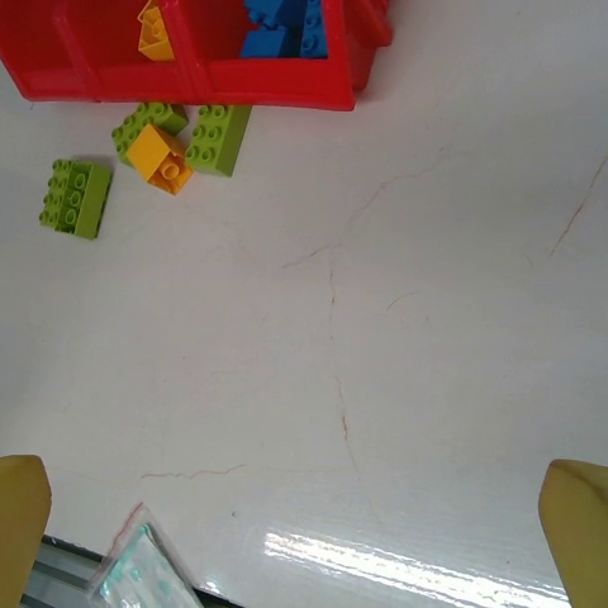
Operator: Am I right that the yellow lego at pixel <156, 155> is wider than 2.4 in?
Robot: Nope
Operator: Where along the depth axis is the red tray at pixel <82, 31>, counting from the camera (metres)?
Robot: 0.369 m
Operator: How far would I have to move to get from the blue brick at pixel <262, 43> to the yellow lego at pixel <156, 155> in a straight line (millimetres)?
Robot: 111 mm
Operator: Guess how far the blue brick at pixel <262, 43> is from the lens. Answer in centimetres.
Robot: 32.2 cm
